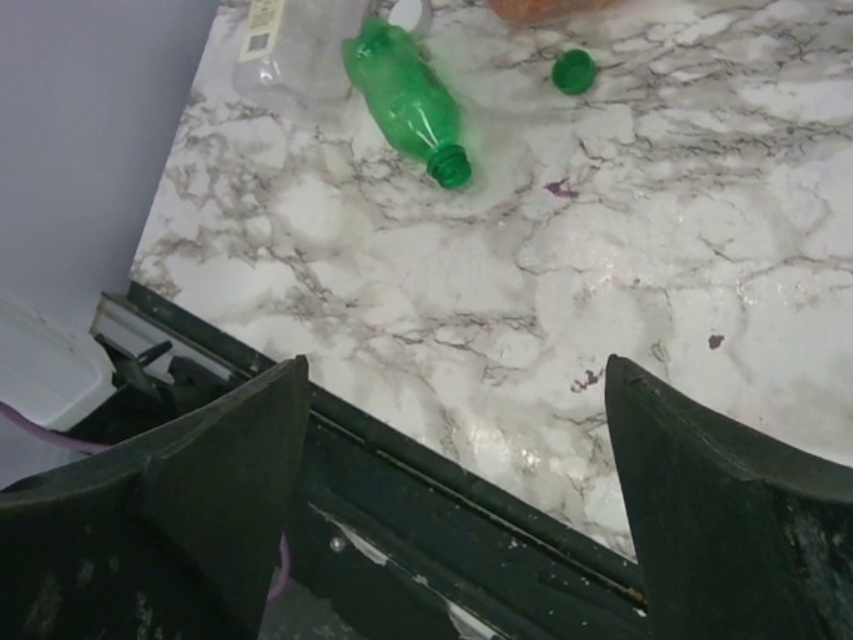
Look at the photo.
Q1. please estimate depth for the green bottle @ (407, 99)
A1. 426mm

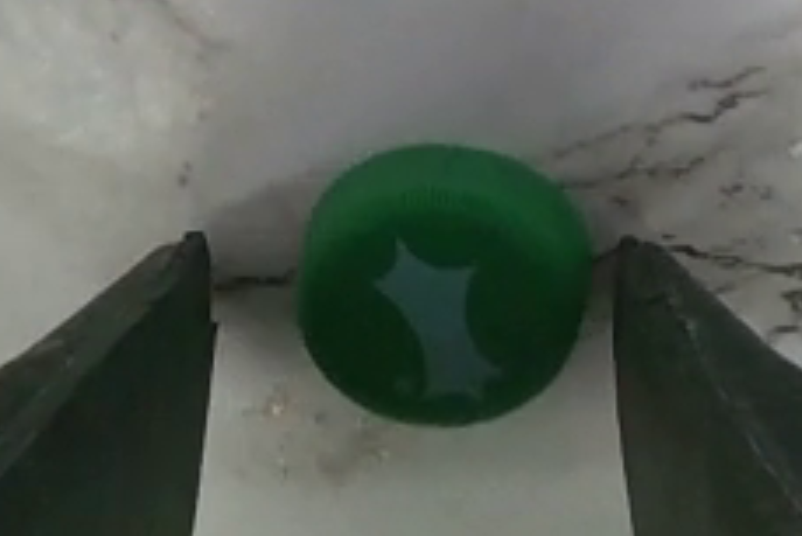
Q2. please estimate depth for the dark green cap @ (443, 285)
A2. 145mm

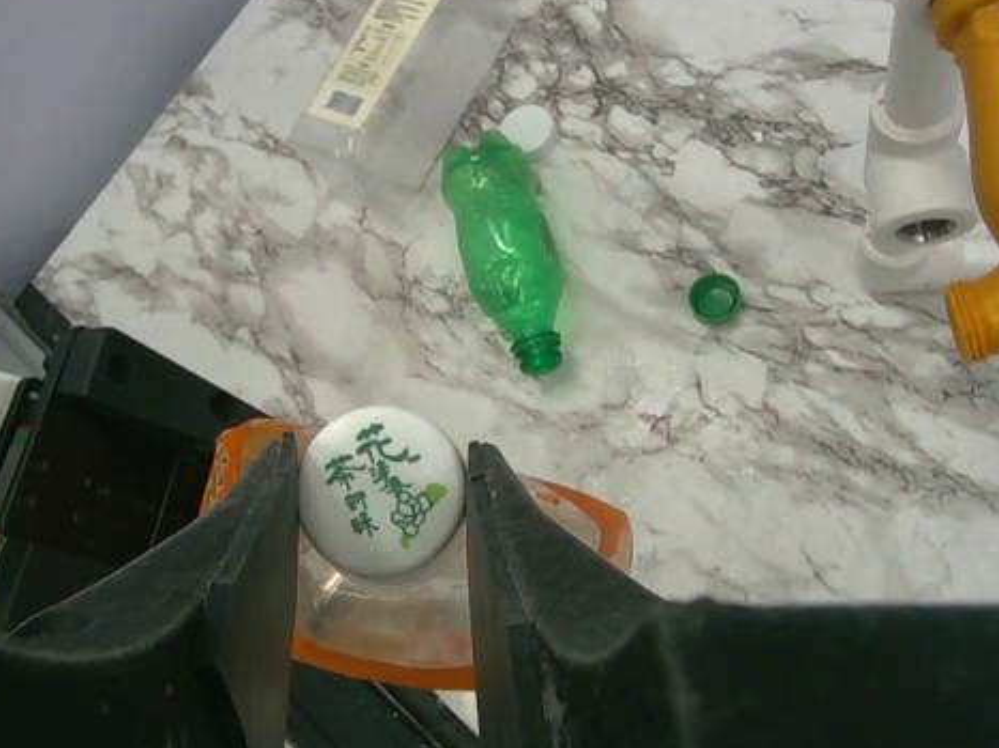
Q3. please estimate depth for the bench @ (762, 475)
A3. 472mm

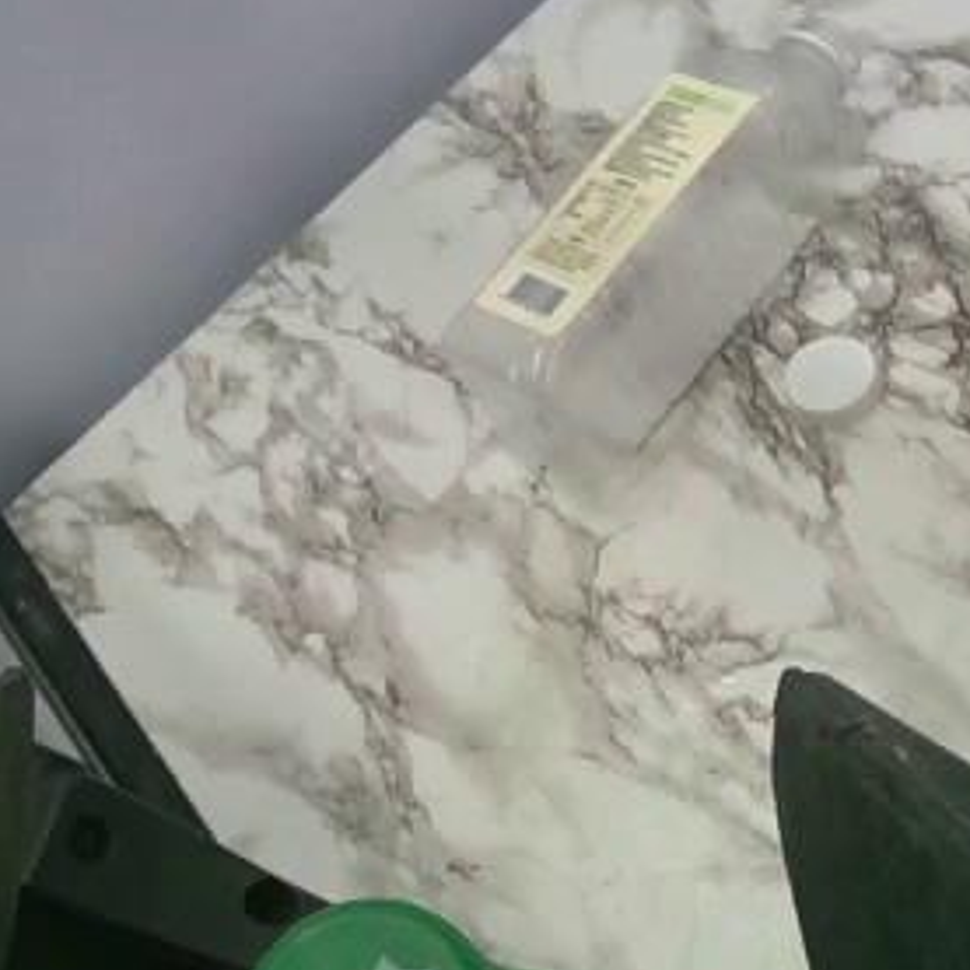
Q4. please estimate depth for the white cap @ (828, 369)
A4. 581mm

